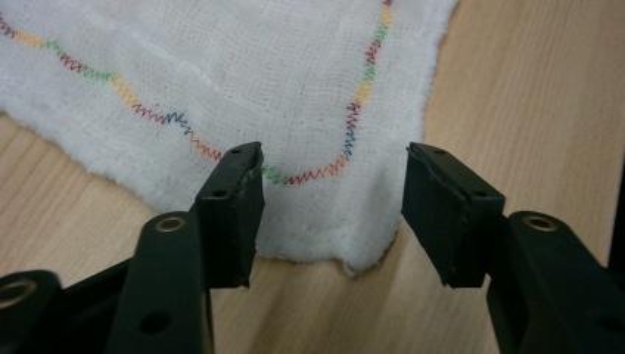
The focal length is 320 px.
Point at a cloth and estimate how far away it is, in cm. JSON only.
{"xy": [152, 83], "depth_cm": 12.6}
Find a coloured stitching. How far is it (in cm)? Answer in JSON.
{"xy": [330, 170], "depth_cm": 11.8}
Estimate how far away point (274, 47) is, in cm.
13.5
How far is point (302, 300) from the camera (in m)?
0.103
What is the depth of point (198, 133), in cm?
12.0
